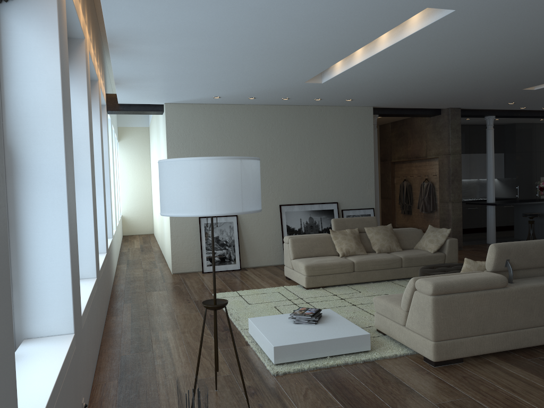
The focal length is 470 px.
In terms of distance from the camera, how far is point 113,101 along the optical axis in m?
8.21

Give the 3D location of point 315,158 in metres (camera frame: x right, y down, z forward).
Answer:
(0.84, -0.87, 9.01)

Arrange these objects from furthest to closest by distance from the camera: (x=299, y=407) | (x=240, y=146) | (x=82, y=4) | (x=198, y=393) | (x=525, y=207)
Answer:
(x=525, y=207) → (x=240, y=146) → (x=82, y=4) → (x=299, y=407) → (x=198, y=393)

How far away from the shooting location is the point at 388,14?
413cm

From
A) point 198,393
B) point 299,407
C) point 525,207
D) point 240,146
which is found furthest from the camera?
point 525,207

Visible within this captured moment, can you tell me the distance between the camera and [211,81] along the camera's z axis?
660 centimetres

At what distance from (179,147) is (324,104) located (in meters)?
2.83

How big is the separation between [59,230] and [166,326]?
2690 mm

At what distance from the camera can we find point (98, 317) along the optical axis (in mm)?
4597

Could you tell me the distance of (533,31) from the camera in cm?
475

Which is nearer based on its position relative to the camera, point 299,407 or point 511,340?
point 299,407

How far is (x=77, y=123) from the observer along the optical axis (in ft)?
14.9

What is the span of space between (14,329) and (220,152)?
19.6ft

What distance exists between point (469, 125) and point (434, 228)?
667 centimetres

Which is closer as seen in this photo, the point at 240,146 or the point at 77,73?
the point at 77,73

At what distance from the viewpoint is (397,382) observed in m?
3.60

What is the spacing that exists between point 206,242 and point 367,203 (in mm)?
3287

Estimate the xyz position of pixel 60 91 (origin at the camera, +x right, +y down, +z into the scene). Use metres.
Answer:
(-1.26, -0.67, 2.80)

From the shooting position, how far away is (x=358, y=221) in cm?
766

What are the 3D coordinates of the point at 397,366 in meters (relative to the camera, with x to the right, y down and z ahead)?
(1.03, 1.35, 3.90)

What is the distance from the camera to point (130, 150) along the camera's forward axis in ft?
49.8

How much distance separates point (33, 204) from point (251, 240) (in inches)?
238

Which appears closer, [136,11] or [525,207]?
[136,11]
